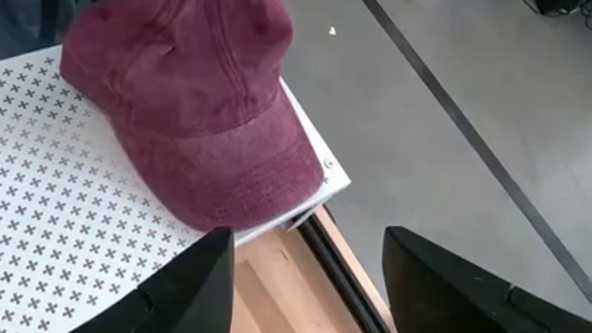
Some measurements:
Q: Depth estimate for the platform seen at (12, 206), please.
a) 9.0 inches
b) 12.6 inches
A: b)
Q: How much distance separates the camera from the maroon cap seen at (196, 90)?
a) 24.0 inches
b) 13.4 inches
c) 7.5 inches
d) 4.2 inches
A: b)
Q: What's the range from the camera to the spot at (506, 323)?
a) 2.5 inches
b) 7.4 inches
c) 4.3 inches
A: a)
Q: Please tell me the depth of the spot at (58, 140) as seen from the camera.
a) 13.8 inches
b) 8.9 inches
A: a)
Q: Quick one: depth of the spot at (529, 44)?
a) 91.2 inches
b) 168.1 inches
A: a)
